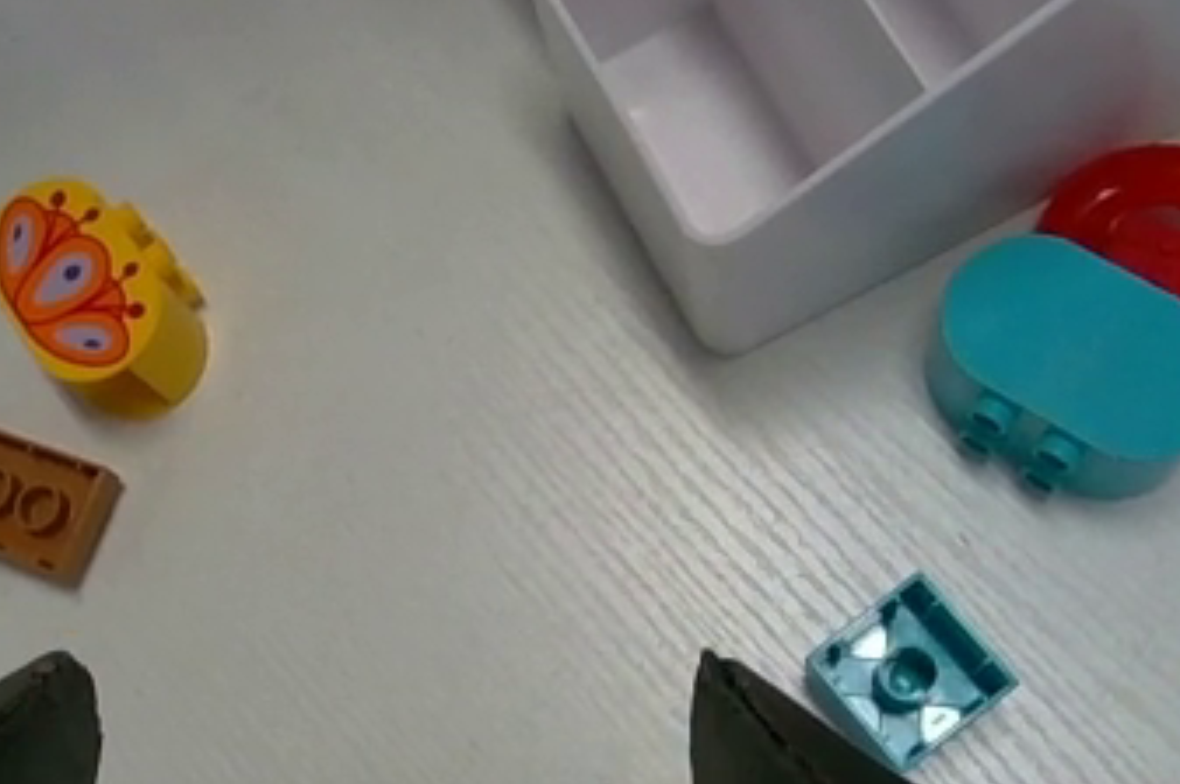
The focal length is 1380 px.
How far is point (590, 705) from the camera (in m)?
0.329
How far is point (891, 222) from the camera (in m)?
0.301
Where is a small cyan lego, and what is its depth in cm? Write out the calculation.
Position in the image: (912, 673)
Edges: (861, 619), (951, 735)
Apparent size = √((951 − 861)² + (735 − 619)²) = 147 px
Actual size ≈ 3.1 cm
Distance = focal length × actual size ÷ apparent size = 1380 × 3.1 ÷ 147 = 29.1 cm
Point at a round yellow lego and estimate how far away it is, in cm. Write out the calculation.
Position in the image: (103, 299)
Edges: (15, 197), (181, 400)
Apparent size = √((181 − 15)² + (400 − 197)²) = 262 px
Actual size ≈ 7.0 cm
Distance = focal length × actual size ÷ apparent size = 1380 × 7.0 ÷ 262 = 36.9 cm
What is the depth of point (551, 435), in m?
0.348
